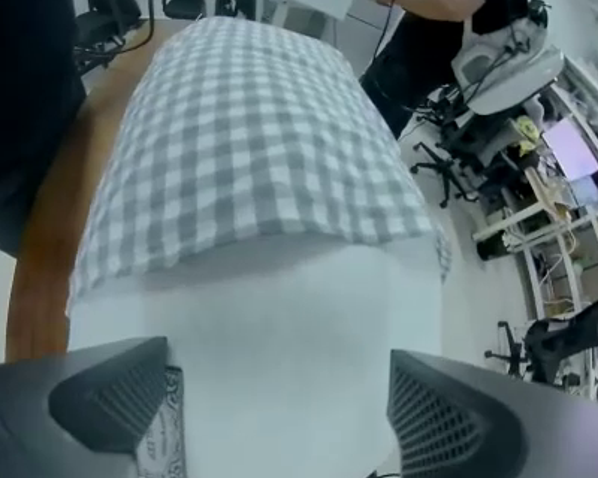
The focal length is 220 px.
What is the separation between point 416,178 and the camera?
6.180ft

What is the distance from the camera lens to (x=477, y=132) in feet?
4.63

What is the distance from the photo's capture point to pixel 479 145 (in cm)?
143.0

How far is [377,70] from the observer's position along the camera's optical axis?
2.996ft

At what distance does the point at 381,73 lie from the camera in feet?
2.97

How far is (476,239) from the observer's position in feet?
6.04

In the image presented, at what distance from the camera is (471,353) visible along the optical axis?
1.39 meters

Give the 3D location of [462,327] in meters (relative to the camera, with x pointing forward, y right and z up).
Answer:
(1.449, 1.243, -0.667)

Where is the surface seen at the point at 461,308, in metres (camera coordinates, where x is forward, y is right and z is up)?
(1.512, 1.257, -0.533)

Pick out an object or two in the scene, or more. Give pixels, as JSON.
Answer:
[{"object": "white pillow", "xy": [268, 320]}]

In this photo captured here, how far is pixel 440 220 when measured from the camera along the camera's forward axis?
1.79 metres
